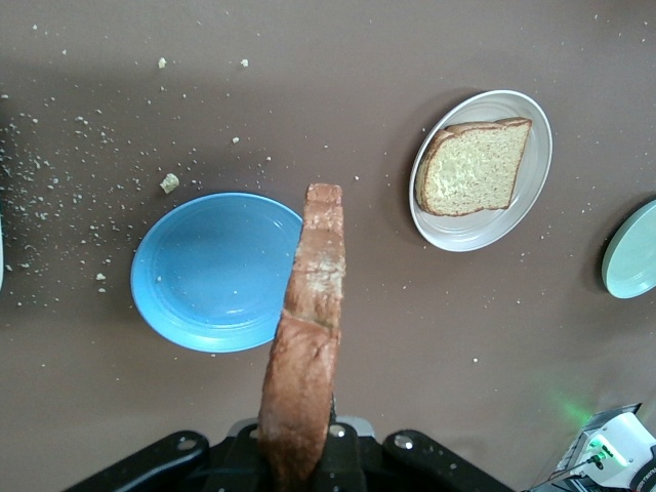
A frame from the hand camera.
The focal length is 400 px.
The depth of the held slice located at (305, 338) is 0.095 m.
In the real scene, the blue plate located at (195, 273) and the held slice located at (305, 338) are separated by 0.358 m, point to point.
Point (69, 381) and point (113, 381) are 0.044 m apart.
The distance from the camera to the blue plate located at (195, 273) exceeds that to point (194, 71) by 0.086 m.
Point (221, 345) has a depth from the camera of 0.461 m.
Of point (58, 384) and point (181, 25), the one farther from the camera is point (58, 384).
Point (152, 177) lies at roughly 0.368 m from the camera.
